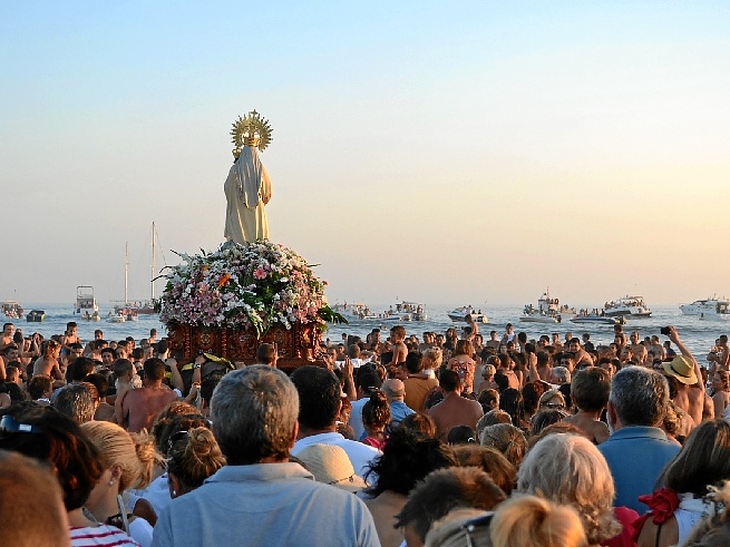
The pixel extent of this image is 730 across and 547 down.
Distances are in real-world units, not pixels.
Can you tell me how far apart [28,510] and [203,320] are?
11372 mm

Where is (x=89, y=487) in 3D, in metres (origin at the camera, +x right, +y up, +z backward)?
(-1.03, -0.80, -3.65)

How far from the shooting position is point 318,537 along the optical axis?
3.65 m

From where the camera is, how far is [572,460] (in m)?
4.27

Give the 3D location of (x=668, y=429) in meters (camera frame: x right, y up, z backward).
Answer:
(2.10, -1.08, -6.77)

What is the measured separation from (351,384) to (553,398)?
4395 millimetres

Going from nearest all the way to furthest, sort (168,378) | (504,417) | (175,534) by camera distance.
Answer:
(175,534)
(504,417)
(168,378)

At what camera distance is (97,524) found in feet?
12.3

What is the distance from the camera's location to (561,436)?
4.43m

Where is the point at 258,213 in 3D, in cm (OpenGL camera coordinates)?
(-181, 102, -1644)

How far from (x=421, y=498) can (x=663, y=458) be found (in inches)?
107

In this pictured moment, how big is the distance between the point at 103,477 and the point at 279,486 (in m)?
0.94

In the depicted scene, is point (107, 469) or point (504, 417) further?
point (504, 417)

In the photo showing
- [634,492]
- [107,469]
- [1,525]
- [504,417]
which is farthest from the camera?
[504,417]

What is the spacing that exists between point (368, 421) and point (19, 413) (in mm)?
4179

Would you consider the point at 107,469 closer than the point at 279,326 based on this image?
Yes

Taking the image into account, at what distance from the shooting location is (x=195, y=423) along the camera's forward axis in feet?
19.5

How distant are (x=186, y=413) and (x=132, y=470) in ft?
6.40

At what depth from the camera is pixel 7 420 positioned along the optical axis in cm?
368

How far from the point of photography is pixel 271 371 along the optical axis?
395 cm

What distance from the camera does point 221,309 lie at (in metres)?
13.3

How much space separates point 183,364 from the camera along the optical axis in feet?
44.6

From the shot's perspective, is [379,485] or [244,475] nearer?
[244,475]
